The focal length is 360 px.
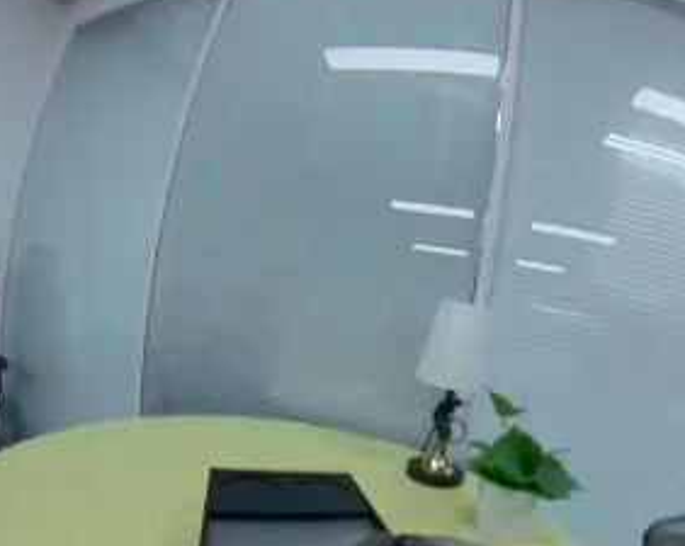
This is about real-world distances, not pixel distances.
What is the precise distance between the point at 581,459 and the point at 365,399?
641 millimetres

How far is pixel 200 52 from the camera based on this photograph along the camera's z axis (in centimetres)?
138.5

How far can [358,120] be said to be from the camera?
114.0 cm

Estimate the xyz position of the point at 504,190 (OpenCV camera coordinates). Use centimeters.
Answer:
(44.5, -24.5, 98.1)

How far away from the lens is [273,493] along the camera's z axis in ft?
1.289

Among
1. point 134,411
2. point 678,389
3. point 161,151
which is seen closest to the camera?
point 678,389

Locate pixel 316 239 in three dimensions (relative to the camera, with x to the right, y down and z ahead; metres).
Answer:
(-0.076, -0.102, 1.110)

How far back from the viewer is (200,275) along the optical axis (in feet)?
3.961

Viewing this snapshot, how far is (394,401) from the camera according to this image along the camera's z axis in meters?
0.962

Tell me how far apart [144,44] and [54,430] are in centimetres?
175.7

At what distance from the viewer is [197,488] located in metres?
0.498

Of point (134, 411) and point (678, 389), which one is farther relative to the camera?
point (134, 411)

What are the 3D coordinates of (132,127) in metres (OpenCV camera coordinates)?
(-0.857, -0.622, 1.425)

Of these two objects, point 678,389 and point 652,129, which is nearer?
point 678,389

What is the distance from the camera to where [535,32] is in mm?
1036

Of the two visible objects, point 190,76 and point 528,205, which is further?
point 190,76

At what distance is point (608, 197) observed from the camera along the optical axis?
0.898 m

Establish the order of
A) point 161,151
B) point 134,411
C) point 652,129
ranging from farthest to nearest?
point 161,151 > point 134,411 > point 652,129

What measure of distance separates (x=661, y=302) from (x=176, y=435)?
129.4cm

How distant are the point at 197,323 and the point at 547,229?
3.642ft

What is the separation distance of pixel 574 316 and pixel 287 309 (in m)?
0.821

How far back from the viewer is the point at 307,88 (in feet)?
3.979

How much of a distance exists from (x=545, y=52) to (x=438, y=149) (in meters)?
0.499
